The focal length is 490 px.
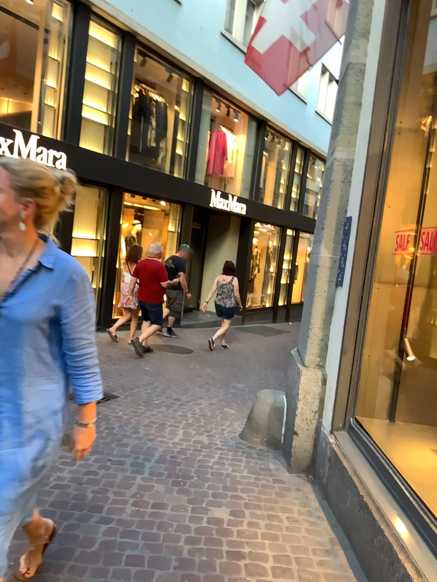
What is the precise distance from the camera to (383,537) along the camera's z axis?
2.03 m

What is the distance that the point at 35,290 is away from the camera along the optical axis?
146 centimetres

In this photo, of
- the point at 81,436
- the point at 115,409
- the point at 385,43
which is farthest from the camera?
the point at 115,409

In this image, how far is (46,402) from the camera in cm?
150

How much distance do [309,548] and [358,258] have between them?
5.24 ft

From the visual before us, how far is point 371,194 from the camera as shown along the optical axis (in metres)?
2.90

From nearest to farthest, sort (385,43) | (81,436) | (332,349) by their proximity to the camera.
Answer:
(81,436) < (385,43) < (332,349)

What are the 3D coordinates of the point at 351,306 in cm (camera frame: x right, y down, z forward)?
(81, 10, 298)

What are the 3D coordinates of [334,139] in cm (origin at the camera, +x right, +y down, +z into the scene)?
(81, -106, 338)

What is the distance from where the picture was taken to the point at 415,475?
2.23m

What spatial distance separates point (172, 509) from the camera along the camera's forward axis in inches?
103

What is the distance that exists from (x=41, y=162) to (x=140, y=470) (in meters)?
2.20

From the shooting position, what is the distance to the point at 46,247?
61.2 inches

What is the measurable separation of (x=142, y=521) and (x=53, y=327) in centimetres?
143

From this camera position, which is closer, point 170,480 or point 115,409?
point 170,480

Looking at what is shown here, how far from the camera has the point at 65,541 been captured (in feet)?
7.38

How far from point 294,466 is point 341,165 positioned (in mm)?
2043

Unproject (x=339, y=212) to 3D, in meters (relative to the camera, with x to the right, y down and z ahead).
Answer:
(0.79, -0.51, 3.15)

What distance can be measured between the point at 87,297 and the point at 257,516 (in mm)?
1715

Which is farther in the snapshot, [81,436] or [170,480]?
[170,480]

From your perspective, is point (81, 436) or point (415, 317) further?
point (415, 317)

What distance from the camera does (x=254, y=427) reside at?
3844 millimetres

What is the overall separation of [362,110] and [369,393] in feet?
5.68
